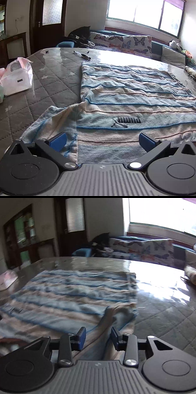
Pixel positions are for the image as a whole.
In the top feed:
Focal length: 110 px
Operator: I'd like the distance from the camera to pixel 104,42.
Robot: 177.0 cm
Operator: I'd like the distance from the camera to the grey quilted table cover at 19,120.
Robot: 17.9 cm
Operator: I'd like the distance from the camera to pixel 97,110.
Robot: 21.0 cm
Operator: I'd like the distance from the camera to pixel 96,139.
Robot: 16.3 cm
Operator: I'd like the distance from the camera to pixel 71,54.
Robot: 52.0 cm
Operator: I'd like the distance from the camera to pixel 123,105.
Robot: 23.4 cm
